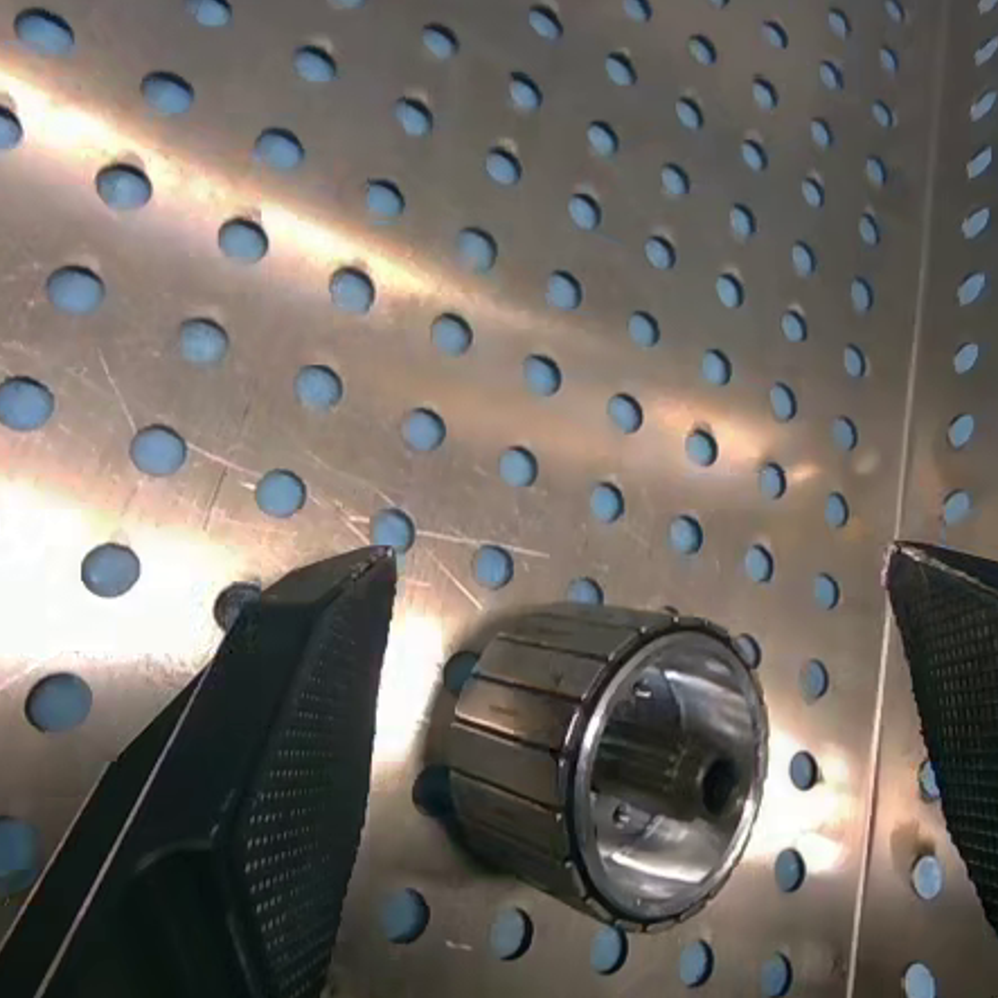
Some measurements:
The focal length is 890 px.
In the real world, how wide is the metal roller @ 557,760 in mm? Answer: 43
The metal roller @ 557,760 — depth in mm? Answer: 105
